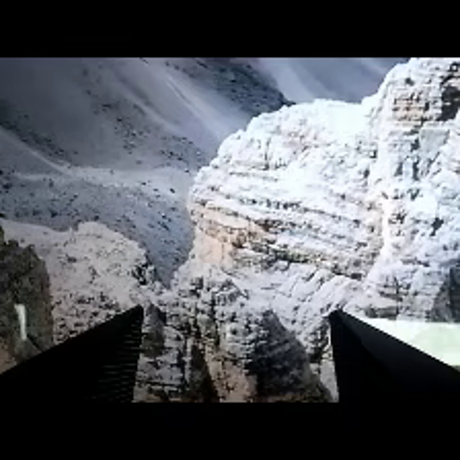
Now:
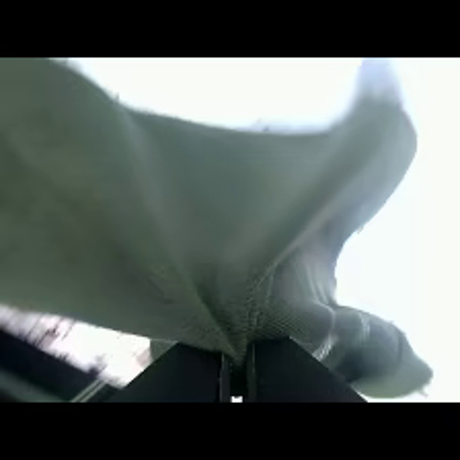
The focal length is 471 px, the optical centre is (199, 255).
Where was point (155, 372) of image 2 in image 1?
on the gripper
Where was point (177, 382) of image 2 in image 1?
on the gripper
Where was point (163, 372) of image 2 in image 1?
on the gripper
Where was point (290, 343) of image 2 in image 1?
on the gripper
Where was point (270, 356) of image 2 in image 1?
on the gripper
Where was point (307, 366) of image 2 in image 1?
on the gripper
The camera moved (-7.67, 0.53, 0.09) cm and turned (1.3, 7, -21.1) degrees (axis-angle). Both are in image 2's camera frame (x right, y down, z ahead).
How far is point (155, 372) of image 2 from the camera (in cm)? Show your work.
Same point in image 1: it moves with the camera, so can't triangulate
Depth ≈ 11.2 cm
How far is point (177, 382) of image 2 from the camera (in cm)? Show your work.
Same point in image 1: it moves with the camera, so can't triangulate
Depth ≈ 10.6 cm
